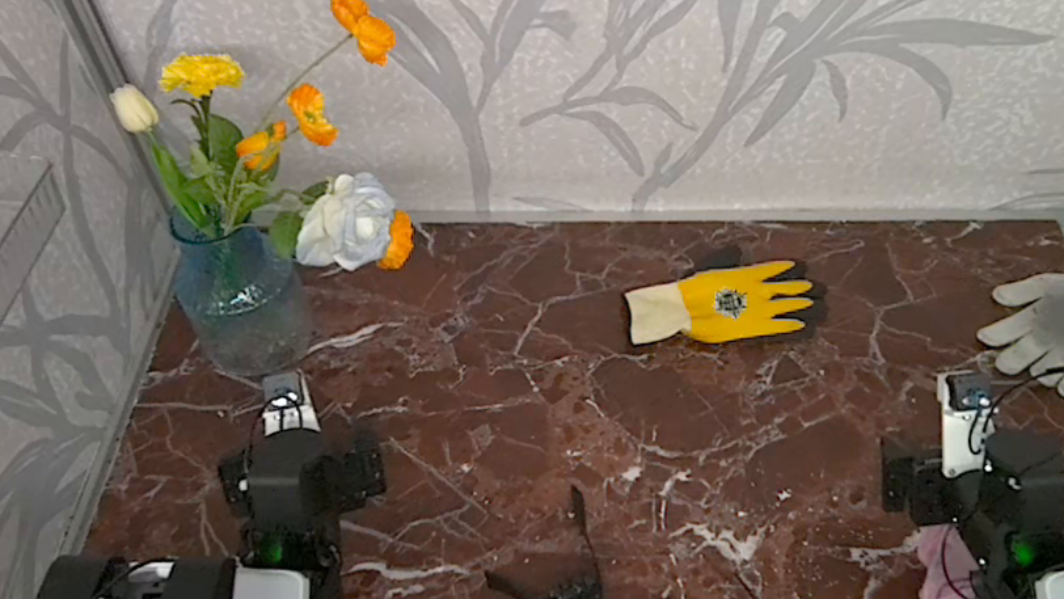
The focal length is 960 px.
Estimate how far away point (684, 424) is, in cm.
104.6
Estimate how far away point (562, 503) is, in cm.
98.0
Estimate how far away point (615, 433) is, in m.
1.033
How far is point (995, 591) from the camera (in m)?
0.729
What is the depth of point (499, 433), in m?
1.032
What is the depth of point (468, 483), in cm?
99.5
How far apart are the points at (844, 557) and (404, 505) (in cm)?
44.2
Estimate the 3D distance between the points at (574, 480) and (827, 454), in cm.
26.9
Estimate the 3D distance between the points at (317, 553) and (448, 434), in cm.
30.3
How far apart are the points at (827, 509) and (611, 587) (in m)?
0.235
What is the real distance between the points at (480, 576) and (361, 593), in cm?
11.4
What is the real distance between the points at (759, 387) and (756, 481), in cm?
12.2
